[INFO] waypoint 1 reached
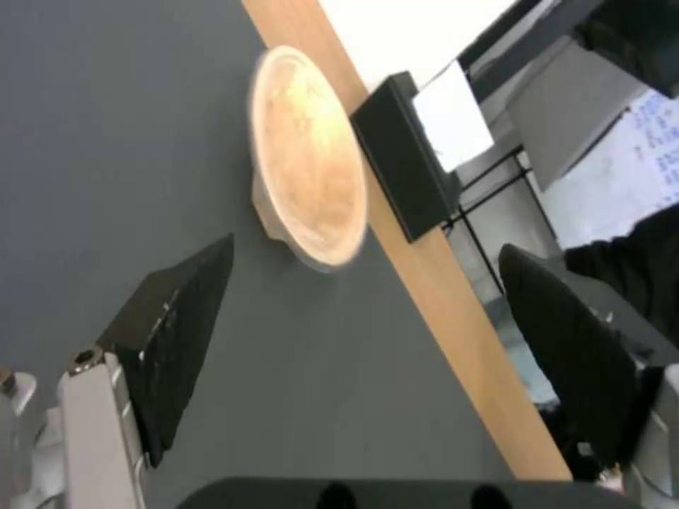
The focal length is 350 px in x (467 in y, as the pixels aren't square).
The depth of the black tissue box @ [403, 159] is 564 mm.
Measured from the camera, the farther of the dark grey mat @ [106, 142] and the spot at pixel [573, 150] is the spot at pixel [573, 150].
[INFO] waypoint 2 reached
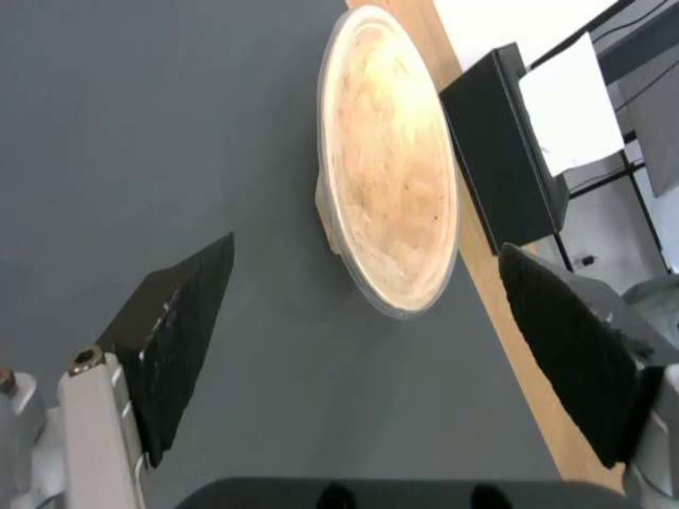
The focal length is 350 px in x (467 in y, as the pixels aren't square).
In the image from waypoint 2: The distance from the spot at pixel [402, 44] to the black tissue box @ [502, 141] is 209 mm.
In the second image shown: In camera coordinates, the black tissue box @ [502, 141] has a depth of 449 mm.
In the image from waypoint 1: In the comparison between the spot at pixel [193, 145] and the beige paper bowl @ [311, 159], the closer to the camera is the spot at pixel [193, 145].
